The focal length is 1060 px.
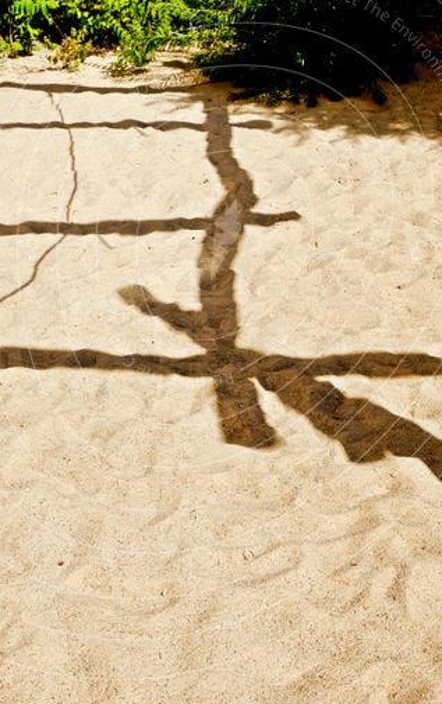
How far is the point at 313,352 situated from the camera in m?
4.90

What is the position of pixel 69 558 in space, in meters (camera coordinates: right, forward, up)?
(-0.51, 3.60, -0.69)

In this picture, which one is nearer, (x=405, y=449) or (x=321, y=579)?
(x=321, y=579)

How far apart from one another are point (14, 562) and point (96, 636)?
47cm

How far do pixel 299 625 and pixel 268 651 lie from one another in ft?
0.48

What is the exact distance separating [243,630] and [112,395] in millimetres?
1591

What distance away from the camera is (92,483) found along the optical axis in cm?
400

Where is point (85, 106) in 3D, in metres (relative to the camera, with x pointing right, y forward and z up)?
(-1.07, 8.26, 1.94)

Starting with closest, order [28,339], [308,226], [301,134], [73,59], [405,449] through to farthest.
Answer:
[405,449] → [28,339] → [308,226] → [301,134] → [73,59]

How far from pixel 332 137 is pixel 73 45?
127 inches

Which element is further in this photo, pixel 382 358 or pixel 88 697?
pixel 382 358

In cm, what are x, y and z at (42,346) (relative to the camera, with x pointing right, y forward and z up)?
(-84, 497, 3)

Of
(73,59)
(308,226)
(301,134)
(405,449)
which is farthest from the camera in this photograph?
(73,59)

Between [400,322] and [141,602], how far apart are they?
7.40 ft

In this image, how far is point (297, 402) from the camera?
4521 mm

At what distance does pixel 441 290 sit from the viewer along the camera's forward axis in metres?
5.42

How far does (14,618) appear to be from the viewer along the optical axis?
3.32m

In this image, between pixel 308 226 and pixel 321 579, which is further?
pixel 308 226

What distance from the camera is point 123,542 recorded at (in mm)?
3681

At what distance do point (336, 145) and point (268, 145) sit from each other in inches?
19.0

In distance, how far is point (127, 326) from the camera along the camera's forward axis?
204 inches

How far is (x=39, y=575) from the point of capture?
351 cm

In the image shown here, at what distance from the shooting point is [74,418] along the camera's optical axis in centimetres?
440
